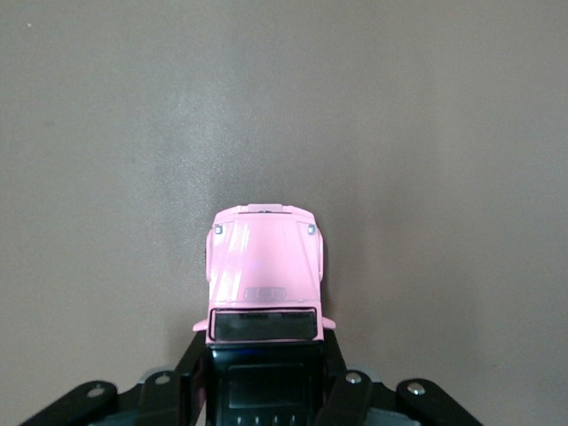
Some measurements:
measured depth of point (422, 322) (centimeters): 17
point (495, 240) depth estimate (centimeters): 17
depth at point (458, 22) (centimeters): 17
Distance (point (439, 318), point (500, 343)) (centimeters): 3
point (401, 139) / point (458, 22) distance (centimeters): 7
